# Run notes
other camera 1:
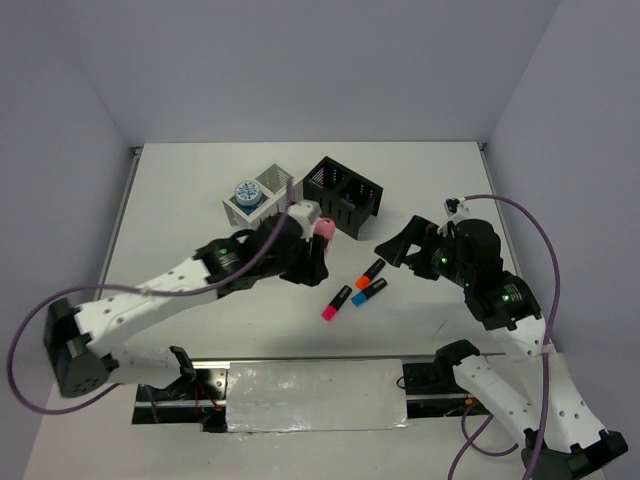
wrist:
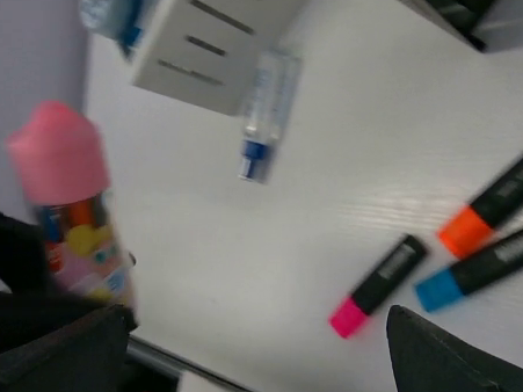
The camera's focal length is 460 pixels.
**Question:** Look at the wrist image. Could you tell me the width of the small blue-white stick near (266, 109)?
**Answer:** ~1.7 in

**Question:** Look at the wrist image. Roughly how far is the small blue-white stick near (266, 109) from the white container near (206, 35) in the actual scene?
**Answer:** ~3.4 in

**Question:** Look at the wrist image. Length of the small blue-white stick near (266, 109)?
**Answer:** ~5.1 in

